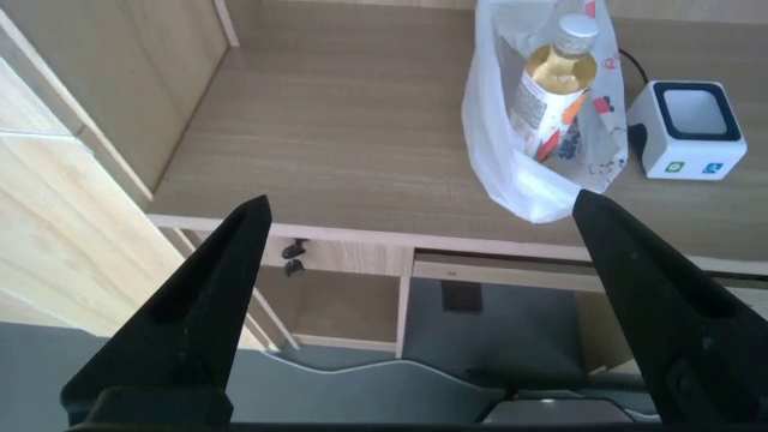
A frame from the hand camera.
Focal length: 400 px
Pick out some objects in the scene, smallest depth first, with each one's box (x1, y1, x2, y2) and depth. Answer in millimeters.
clear juice bottle: [509, 14, 599, 162]; 399 mm
white plastic bag: [462, 0, 628, 223]; 469 mm

